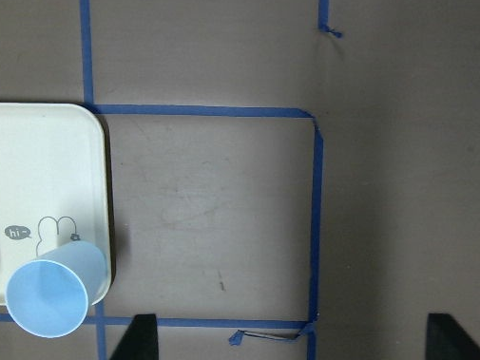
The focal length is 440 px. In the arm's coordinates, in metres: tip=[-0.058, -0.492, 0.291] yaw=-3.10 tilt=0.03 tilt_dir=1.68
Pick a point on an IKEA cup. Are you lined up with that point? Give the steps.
IKEA cup: pixel (51, 291)
Going straight down, the gripper lands at: (275, 176)
Error right in the picture ≈ -0.237 m
Error up in the picture ≈ -0.111 m
Picture right, in the arm's axes = (cos(yaw), sin(yaw)) = (cos(-3.10), sin(-3.10)) = (-0.999, -0.042)
Picture up, in the arm's axes = (-sin(yaw), cos(yaw)) = (0.042, -0.999)
Move = error right × picture right + error up × picture up = -0.237 × (-0.999, -0.042) + (-0.111) × (0.042, -0.999) = (0.232, 0.121) m
Goal = tip + move = (-0.058, -0.492) + (0.232, 0.121) = (0.174, -0.371) m
Distance to move = √(0.232² + 0.121²) = 0.262 m
Lined up (within 0.02 m)? 0.262 ≥ 0.02, so no
